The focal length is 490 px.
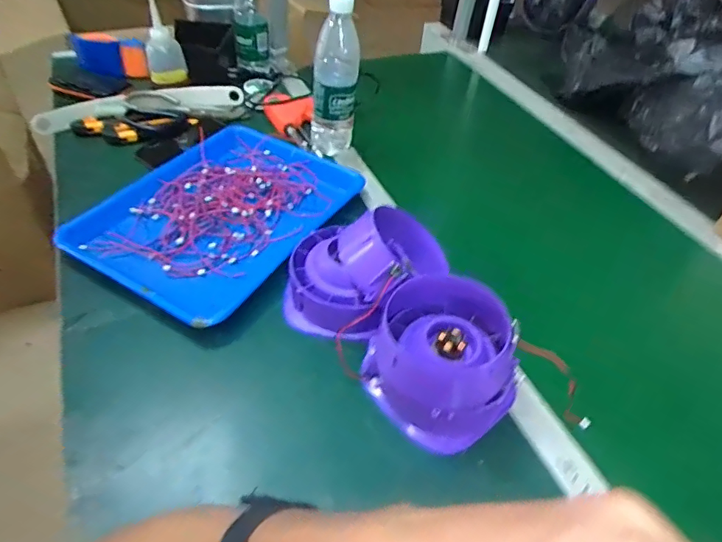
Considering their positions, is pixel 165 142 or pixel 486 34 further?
pixel 486 34

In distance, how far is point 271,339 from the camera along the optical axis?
538mm

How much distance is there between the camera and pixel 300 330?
548mm

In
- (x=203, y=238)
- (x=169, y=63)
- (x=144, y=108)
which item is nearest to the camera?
(x=203, y=238)

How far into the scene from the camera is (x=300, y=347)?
1.798 feet

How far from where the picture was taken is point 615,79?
0.861 m

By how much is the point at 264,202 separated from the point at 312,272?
182 mm

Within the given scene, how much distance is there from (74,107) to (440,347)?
0.703 m

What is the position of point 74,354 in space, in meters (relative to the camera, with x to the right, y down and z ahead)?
(-0.293, 0.085, 0.502)

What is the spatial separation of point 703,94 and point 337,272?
1.994 ft

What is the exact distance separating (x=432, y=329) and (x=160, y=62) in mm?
666

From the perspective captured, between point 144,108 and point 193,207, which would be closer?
point 193,207

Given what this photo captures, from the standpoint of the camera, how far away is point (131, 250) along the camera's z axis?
0.590 m

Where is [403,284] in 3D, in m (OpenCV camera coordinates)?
(0.043, 0.014, 0.495)

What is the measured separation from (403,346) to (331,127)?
0.449 metres

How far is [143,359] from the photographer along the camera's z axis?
19.77 inches

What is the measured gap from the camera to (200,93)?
0.816 metres

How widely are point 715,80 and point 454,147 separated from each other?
24.70 inches

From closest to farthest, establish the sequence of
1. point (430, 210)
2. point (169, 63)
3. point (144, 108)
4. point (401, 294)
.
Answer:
point (401, 294) → point (144, 108) → point (169, 63) → point (430, 210)

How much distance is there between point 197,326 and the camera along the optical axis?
503 millimetres

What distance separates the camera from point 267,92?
0.853 meters

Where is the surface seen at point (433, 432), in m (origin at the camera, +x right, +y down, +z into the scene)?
(0.069, 0.155, 0.471)

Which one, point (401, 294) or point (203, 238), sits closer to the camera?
point (401, 294)
